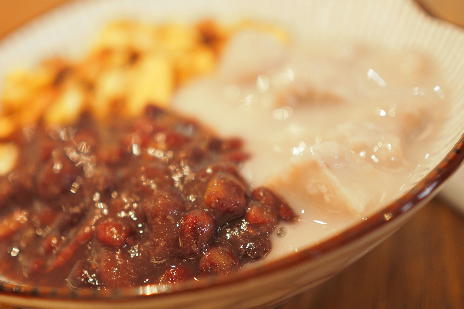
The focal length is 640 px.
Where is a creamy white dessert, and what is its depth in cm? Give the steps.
Pixel: (322, 124)
Opposite edges: (176, 93), (430, 150)
Apparent size = sqrt((430 - 176)**2 + (150 - 93)**2) = 260 px
Actual size ~ 6.3 cm
Distance from the camera = focal length * actual size / apparent size = 640 * 6.3 / 260 = 15.5 cm
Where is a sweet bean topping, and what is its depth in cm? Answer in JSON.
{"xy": [123, 204], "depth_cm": 14.3}
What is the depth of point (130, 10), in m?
0.216
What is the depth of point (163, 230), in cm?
13.3
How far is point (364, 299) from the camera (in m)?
0.134
